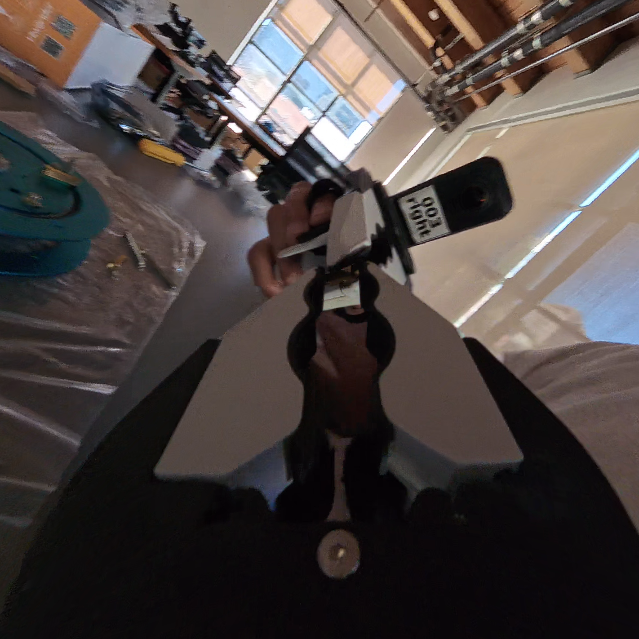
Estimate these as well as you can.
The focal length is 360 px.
[request] Given 10 cm, is pixel (527,497) nearer the camera than that? Return a boolean.
[reply] True
[request] Is it pixel (54,139) or pixel (621,191) that's closer to the camera? Use a full sentence.
[reply] Comparing how far pixel (54,139) and pixel (621,191) are from the camera, the nearer is pixel (54,139).
[request] If I'm looking through this camera, how far away is pixel (9,581)? No need to be exact. Use a full sentence.
[reply] The depth of pixel (9,581) is 11 cm.
[request] Which is closest to the camera between pixel (526,86) and pixel (599,445)? Use a full sentence.
[reply] Comparing how far pixel (526,86) and pixel (599,445) are from the camera, the nearer is pixel (599,445).
